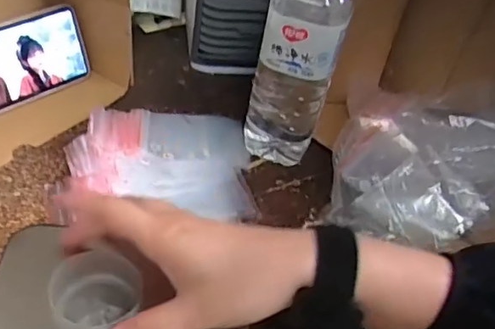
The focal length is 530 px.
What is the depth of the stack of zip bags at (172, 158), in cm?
48.0
